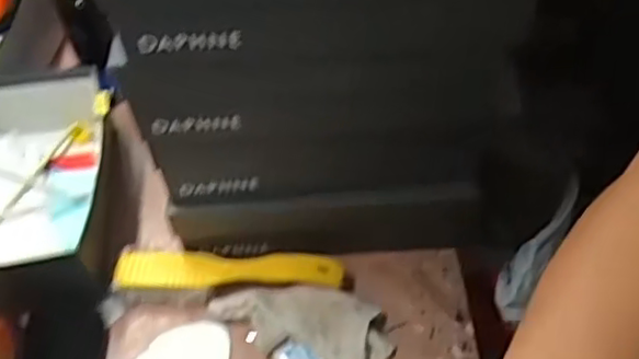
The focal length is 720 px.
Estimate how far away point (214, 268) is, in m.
0.71
